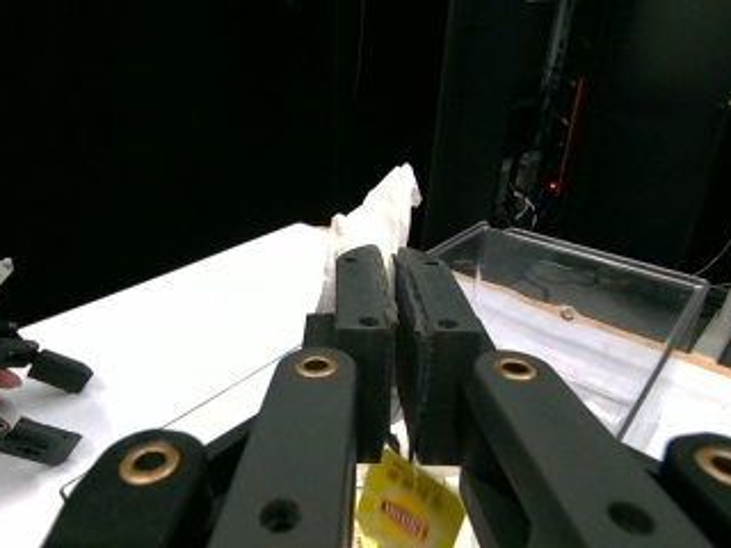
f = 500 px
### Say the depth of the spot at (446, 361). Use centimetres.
Estimated at 7.9 cm.

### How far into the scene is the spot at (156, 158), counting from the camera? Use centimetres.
About 131.4 cm.

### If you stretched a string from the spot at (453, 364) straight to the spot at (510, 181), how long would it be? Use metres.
1.872 m or so.

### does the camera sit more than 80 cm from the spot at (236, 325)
no

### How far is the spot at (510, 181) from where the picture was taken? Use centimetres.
Estimated at 184.4 cm.

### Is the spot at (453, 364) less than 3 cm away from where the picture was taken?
no

